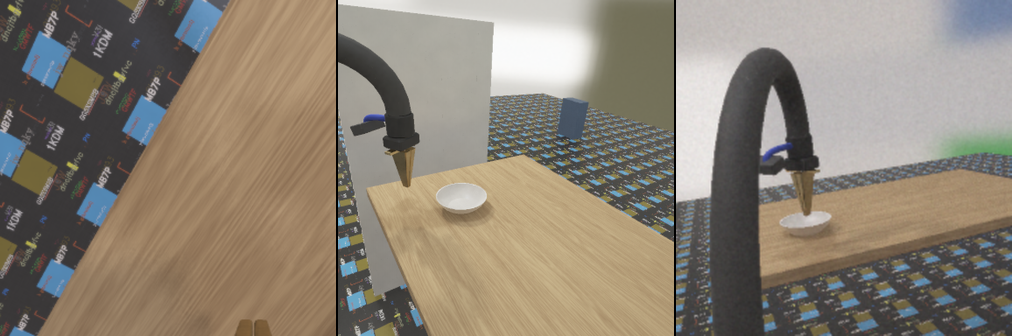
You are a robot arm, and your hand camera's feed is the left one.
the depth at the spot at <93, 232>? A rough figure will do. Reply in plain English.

Approximately 1102 mm.

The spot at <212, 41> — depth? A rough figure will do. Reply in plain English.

Maybe 196 mm.

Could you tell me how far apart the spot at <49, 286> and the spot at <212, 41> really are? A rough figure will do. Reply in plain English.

The distance is about 1077 mm.

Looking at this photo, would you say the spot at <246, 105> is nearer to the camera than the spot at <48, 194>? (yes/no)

Yes.

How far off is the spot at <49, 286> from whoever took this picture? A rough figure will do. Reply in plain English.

That's 1166 mm.

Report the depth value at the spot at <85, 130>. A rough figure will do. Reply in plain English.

1035 mm from the camera.

